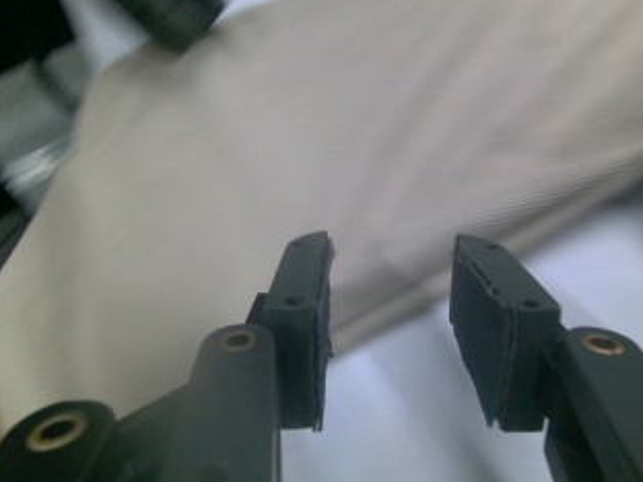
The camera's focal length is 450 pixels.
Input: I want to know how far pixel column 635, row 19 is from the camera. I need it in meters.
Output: 0.169 m
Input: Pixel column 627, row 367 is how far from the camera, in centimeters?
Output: 5.8 cm
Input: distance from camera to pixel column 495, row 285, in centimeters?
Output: 7.3 cm
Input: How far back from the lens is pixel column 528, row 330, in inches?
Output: 2.6 in
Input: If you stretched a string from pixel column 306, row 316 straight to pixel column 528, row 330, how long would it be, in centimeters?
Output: 3.4 cm
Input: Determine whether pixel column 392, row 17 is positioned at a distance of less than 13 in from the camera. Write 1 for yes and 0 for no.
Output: 1
